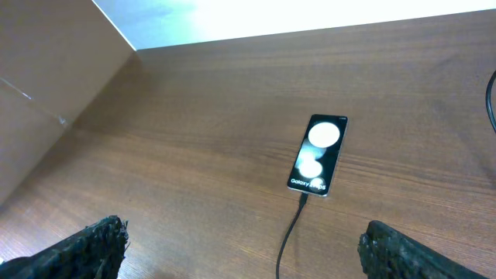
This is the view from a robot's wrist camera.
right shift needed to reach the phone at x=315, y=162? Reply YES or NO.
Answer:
YES
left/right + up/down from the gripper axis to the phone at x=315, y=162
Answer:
12.1 cm to the right, 15.1 cm down.
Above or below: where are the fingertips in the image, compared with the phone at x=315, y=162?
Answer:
Below.
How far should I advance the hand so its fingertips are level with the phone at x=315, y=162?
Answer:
Approx. 31.6 cm.
